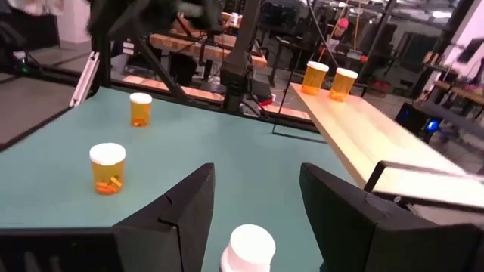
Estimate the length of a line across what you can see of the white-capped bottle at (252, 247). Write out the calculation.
Physical size ≈ 4.9 cm
Edge pixels: (225, 247), (275, 247)
Apparent size = 275 − 225 = 50 px
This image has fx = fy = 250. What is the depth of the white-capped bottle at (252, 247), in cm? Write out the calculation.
Distance from the camera = focal length × physical size / apparent size = 250 × 4.9 / 50 = 24.5 cm
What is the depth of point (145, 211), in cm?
6.5
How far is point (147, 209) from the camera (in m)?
0.07
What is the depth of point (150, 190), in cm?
39.8
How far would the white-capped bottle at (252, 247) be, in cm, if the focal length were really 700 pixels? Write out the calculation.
Distance from the camera = focal length × physical size / apparent size = 700 × 4.9 / 50 = 68.6 cm
